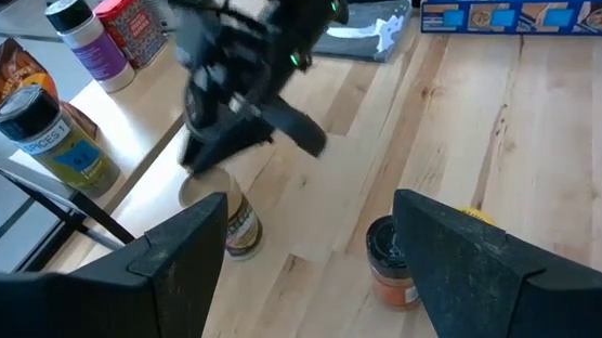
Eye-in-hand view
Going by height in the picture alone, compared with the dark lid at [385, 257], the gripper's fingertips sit higher.
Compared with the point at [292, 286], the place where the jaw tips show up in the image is higher.
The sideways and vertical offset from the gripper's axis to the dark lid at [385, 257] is 7.4 cm to the right and 11.3 cm down.
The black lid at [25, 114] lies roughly 24.6 cm from the fingertips.
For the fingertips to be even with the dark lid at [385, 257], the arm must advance 12.3 cm.
